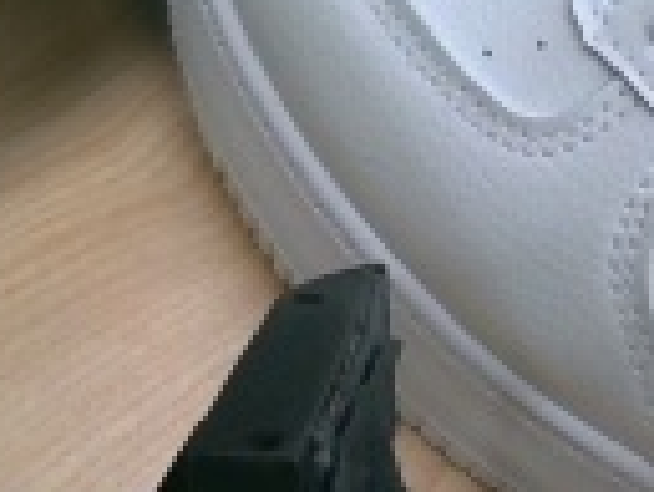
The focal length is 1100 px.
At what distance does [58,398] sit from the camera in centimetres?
17.7

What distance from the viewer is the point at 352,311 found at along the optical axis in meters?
0.099

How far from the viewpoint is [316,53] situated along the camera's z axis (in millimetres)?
164

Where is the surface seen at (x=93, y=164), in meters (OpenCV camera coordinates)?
(-0.038, -0.013, 0.199)

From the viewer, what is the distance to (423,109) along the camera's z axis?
15.4 centimetres

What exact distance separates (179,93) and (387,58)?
0.062 m

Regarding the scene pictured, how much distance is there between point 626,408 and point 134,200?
0.305 ft

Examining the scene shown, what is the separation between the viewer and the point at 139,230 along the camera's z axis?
19.3 centimetres

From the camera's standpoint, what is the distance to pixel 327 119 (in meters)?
0.164

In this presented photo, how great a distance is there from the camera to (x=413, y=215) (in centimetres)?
15.7

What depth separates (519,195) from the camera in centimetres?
14.8

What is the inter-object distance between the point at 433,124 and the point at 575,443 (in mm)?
50

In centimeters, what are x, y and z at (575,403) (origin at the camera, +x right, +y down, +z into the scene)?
(3.5, 2.2, 15.2)

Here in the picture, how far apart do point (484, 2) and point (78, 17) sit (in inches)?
3.50

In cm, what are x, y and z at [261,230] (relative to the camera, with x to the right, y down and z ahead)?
(-1.0, -0.2, 18.7)

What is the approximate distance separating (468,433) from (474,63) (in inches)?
2.26

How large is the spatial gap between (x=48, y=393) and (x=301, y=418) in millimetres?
106

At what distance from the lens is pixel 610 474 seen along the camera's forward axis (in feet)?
0.506
